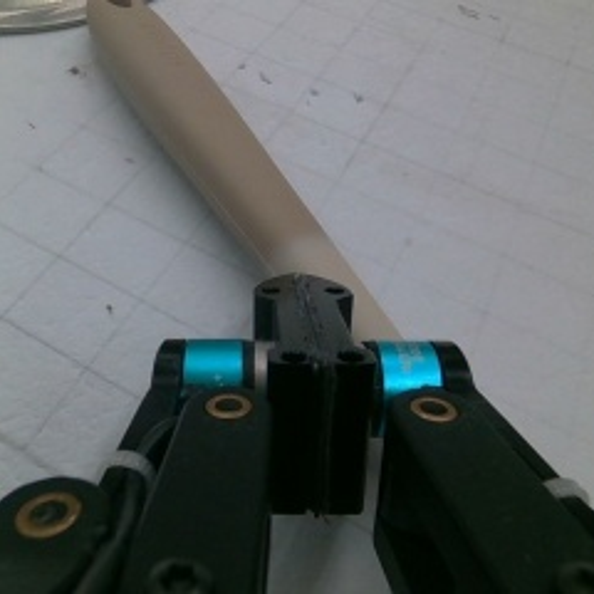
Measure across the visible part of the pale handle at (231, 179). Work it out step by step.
Physical size: about 1.8 cm
Edges: (206, 199), (265, 153)
Apparent size = sqrt((265 - 206)^2 + (199 - 153)^2) = 75 px
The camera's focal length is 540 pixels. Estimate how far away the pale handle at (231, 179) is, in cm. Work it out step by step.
Distance = focal length * physical size / apparent size = 540 * 1.8 / 75 = 13.0 cm
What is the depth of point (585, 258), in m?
0.14
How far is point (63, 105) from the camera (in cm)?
15.9
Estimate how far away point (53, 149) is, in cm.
14.9
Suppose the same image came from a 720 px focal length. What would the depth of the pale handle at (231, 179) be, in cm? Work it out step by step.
Distance = focal length * physical size / apparent size = 720 * 1.8 / 75 = 17.3 cm
